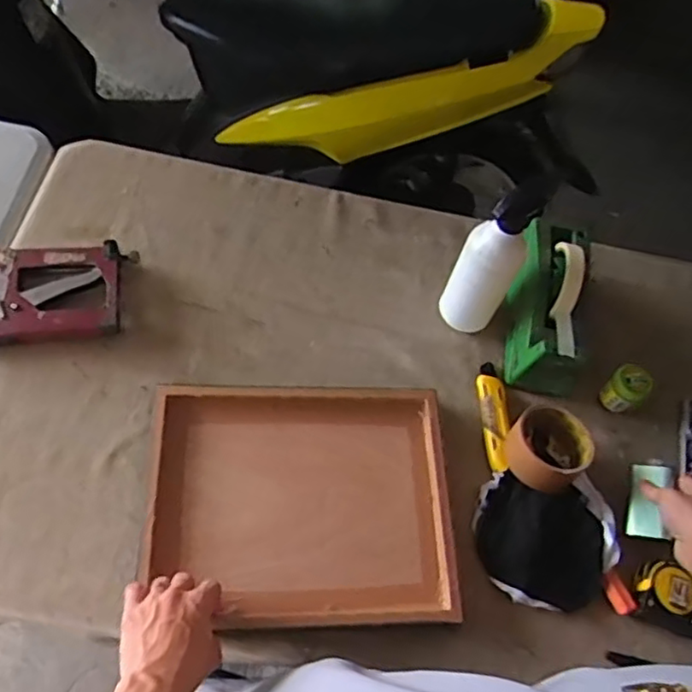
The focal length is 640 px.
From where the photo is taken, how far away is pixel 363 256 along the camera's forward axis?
0.868 metres

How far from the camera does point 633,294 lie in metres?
0.907

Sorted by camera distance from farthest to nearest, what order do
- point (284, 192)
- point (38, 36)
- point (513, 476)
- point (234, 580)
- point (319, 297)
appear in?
1. point (38, 36)
2. point (284, 192)
3. point (319, 297)
4. point (513, 476)
5. point (234, 580)

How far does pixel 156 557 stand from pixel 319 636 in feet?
0.584

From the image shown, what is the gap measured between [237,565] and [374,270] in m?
0.417

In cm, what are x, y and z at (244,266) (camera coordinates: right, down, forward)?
(-13.3, -10.5, 84.3)

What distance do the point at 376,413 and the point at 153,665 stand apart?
0.354 m

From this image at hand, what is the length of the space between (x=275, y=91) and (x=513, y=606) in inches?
43.25

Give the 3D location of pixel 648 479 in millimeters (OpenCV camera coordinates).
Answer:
(341, 151, 722)

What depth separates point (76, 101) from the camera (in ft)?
4.893

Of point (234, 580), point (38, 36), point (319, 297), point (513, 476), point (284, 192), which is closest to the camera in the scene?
point (234, 580)

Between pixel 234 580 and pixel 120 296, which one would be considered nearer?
pixel 234 580

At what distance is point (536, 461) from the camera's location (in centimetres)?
68.8

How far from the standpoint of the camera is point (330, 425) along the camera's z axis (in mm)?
735

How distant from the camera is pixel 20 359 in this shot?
73.2cm

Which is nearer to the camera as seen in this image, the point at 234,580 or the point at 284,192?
the point at 234,580

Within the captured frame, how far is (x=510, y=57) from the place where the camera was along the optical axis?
1.164 m

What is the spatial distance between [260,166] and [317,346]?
80.8cm

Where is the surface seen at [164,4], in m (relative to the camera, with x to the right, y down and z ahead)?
(-0.354, -0.665, 1.259)

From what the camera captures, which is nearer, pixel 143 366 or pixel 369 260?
pixel 143 366

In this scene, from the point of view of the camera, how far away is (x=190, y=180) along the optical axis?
35.41 inches

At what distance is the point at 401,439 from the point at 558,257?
0.973ft

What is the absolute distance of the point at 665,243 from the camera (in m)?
1.923
